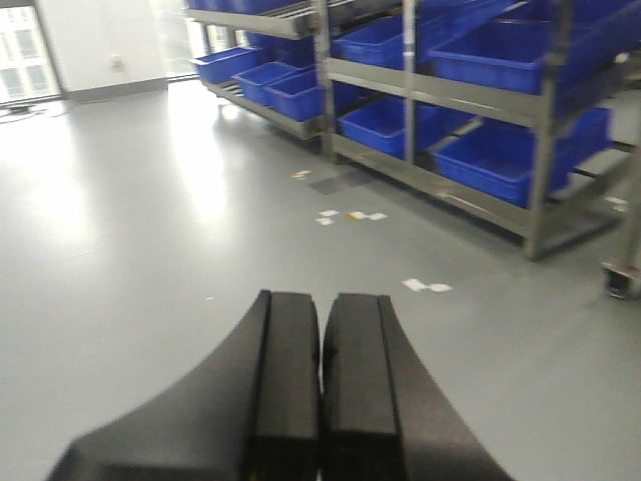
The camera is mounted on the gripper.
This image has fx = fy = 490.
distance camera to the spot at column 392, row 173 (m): 2.31
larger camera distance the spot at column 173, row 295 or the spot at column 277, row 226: spot at column 277, row 226
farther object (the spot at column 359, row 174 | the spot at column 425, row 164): spot at column 359, row 174
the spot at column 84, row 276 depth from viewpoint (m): 1.86
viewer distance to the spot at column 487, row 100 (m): 1.75
